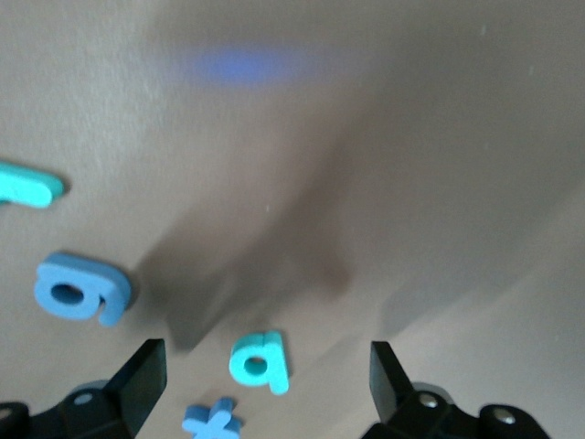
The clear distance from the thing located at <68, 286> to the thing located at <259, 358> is 48 mm.
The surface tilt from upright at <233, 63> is 90°.
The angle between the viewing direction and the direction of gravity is 24°.
